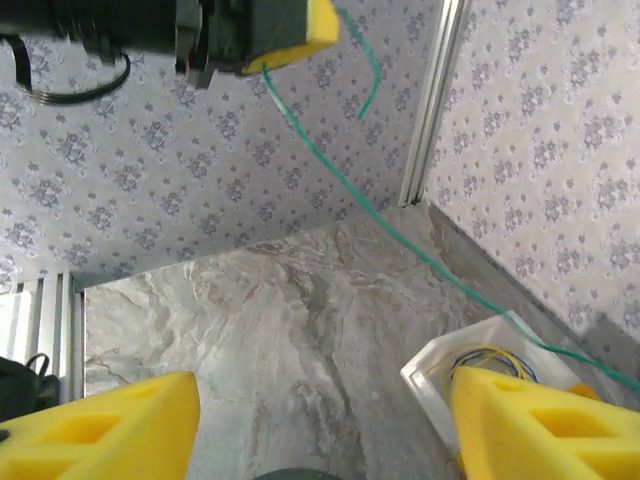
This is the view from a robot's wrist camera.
what is distance of pixel (467, 49) to the camera
Tell me briefly. I'd estimate 696 millimetres.
How far from the camera would you say pixel (489, 300) is? Tell me briefly. Maybe 678 millimetres.
Is pixel (551, 422) further back in the scene than pixel (324, 68)? True or false? False
Pixel (291, 315) — depth? Tell me briefly. Pixel (291, 315) sits about 638 millimetres away.
For this image, determine the depth of pixel (603, 317). Tell me briefly. 587 millimetres from the camera.
How far from the camera would you say pixel (128, 251) is? Tell me briefly. I'd estimate 716 millimetres.
Estimate how far pixel (603, 317) lies from pixel (467, 49) in the physical scene. Tell me briefly. Close to 501 millimetres.
